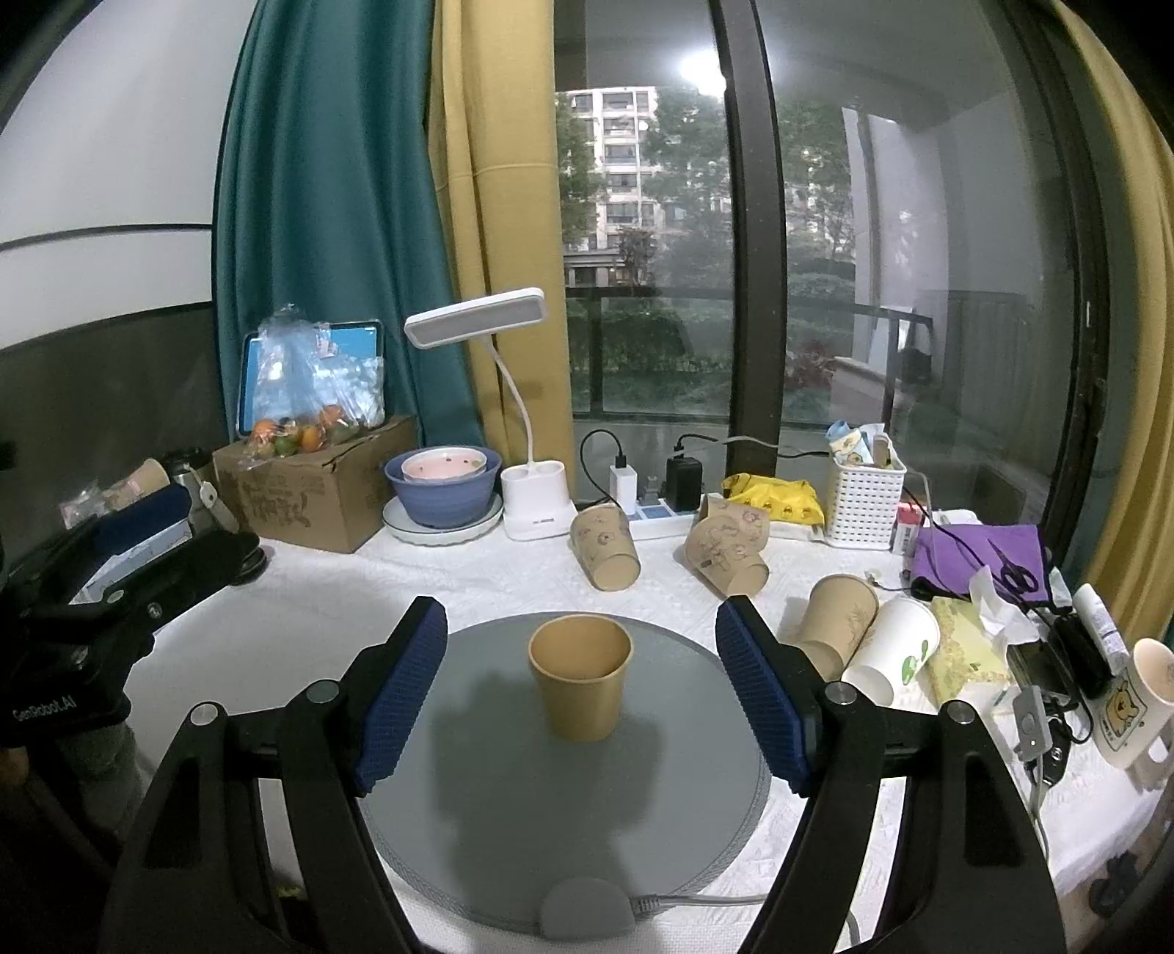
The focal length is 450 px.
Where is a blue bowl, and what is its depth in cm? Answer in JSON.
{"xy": [442, 489], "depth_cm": 56.1}
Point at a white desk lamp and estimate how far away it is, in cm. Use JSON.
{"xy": [533, 500], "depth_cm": 63.7}
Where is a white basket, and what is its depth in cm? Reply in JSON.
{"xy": [866, 492], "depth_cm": 50.5}
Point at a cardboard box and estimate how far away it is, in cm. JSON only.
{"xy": [316, 492], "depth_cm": 51.3}
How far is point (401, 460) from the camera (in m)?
0.632
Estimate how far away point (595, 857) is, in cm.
20.6
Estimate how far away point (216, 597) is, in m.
0.422
